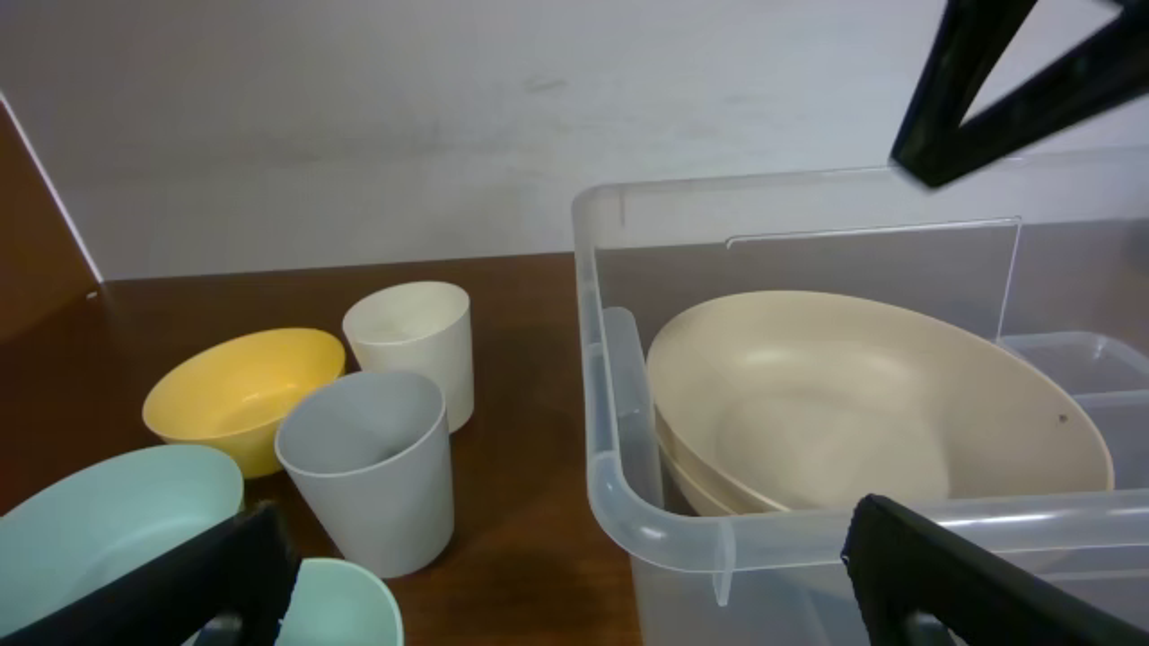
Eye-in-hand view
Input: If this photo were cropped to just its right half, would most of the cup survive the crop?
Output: no
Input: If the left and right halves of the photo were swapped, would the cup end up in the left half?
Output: no
